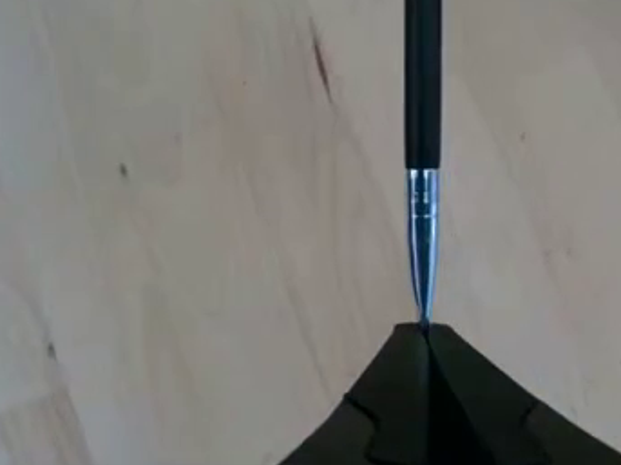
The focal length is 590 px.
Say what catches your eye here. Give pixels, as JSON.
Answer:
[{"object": "paintbrush", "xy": [422, 55]}]

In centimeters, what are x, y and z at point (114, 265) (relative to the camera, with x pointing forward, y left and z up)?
(23.9, 7.6, -1.3)

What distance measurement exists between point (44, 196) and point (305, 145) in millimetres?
107

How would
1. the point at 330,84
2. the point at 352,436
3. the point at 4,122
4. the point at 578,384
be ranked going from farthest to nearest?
1. the point at 4,122
2. the point at 330,84
3. the point at 578,384
4. the point at 352,436

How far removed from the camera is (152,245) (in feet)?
0.778

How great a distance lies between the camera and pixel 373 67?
23.0cm

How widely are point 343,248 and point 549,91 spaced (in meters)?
0.099

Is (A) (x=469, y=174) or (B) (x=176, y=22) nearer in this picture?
(A) (x=469, y=174)

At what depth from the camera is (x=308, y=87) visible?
9.18 inches

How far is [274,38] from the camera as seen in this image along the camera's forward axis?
23.8cm

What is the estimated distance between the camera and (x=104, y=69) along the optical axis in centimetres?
24.8

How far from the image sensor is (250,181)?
0.233 meters

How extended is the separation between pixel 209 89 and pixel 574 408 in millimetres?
186

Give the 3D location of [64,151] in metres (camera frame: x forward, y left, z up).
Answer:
(0.247, 0.097, 0.032)

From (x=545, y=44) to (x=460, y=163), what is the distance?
0.057 m

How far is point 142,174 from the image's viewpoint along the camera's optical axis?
0.790 feet

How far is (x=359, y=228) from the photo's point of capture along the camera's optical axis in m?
0.224

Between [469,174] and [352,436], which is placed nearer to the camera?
[352,436]
